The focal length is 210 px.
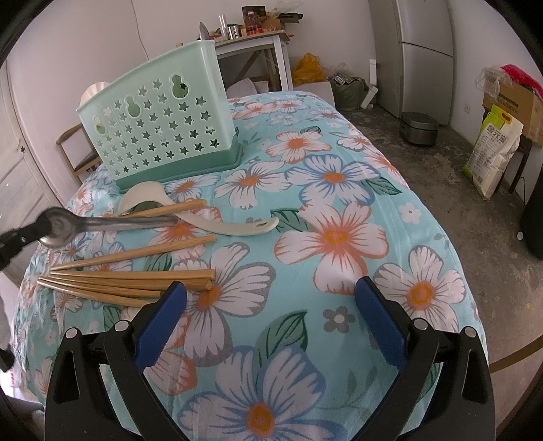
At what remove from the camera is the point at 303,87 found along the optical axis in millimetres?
1445

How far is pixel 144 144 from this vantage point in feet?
0.634

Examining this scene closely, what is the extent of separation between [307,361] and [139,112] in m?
0.249

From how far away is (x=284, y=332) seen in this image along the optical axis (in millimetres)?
92

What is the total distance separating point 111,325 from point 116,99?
0.213 metres

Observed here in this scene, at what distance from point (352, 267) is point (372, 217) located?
4.2 centimetres

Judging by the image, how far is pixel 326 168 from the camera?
16.9cm

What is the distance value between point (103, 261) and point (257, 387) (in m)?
0.166

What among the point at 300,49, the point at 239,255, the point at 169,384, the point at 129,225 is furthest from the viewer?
the point at 300,49

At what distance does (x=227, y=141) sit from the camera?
202 millimetres

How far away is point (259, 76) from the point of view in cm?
158.9

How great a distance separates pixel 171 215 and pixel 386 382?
18.5cm

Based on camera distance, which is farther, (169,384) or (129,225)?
(129,225)

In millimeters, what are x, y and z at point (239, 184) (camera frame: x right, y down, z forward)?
(-26, -35, 180)

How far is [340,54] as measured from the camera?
1.447m

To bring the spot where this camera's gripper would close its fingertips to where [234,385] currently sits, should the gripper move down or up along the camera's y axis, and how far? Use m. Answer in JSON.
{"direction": "down", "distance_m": 0.039}

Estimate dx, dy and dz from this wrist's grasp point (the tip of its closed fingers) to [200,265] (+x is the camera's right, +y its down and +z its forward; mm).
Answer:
(-46, -10, 1)

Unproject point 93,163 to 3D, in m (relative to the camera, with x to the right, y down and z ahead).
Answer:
(-1.178, -0.412, 0.990)

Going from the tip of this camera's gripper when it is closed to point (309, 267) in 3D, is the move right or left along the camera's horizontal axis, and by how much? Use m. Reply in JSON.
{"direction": "right", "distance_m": 0.021}

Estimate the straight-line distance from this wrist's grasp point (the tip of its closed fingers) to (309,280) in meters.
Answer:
0.029

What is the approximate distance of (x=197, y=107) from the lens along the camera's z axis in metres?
0.169

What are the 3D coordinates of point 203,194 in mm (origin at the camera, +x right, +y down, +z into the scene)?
(-59, -27, 183)

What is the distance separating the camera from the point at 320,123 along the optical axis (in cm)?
24.5

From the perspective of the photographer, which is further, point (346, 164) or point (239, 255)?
point (346, 164)

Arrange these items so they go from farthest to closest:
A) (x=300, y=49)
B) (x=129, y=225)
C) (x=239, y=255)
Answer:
(x=300, y=49)
(x=129, y=225)
(x=239, y=255)

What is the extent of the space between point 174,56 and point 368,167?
20.0cm

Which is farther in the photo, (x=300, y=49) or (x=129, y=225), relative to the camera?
(x=300, y=49)
